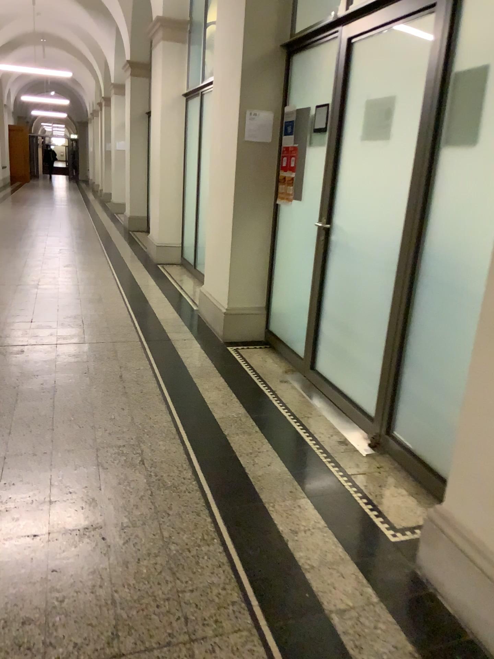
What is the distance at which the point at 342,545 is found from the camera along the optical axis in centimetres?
203

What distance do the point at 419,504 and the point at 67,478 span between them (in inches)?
59.3

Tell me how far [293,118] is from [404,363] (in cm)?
205

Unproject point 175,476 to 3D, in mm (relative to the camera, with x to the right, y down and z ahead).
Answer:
(-313, 677, 2402)

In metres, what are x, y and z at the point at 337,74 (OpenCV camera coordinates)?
(0.53, -1.43, 3.16)

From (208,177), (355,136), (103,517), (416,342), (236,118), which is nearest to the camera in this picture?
(103,517)

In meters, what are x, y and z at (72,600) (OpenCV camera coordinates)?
(-0.54, 0.86, 1.70)

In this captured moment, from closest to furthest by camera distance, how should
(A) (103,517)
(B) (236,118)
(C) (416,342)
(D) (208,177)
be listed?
(A) (103,517)
(C) (416,342)
(B) (236,118)
(D) (208,177)

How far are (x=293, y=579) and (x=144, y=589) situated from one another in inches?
19.5

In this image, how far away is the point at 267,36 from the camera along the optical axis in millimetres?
3793

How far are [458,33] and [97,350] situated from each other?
2892 mm

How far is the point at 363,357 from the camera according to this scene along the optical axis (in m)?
3.04

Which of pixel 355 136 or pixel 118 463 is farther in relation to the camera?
pixel 355 136

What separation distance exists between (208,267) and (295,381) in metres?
1.62

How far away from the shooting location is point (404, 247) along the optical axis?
2.54 m

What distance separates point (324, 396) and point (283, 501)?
116 centimetres

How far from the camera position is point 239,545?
1992 millimetres

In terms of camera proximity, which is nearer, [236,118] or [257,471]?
[257,471]

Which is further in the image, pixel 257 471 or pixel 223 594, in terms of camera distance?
pixel 257 471

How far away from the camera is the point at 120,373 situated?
138 inches

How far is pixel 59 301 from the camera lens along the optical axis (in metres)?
5.00

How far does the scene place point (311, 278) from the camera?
352 centimetres

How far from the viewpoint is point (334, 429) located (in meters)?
2.95
